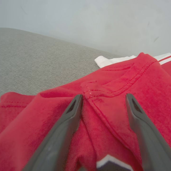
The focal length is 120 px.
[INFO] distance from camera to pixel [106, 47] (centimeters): 43
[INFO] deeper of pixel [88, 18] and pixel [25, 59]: pixel [88, 18]
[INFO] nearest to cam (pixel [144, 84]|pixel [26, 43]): pixel [144, 84]
